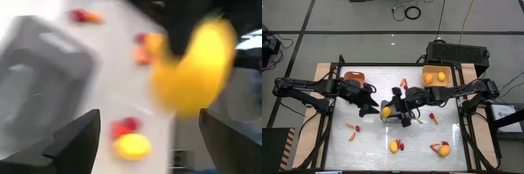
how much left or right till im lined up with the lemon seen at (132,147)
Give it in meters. left by 0.009 m
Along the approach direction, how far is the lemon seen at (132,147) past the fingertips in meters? 0.209 m
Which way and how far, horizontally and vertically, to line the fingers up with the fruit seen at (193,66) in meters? right by 0.030 m, up by 0.024 m
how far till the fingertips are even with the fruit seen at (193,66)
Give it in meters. 0.027 m
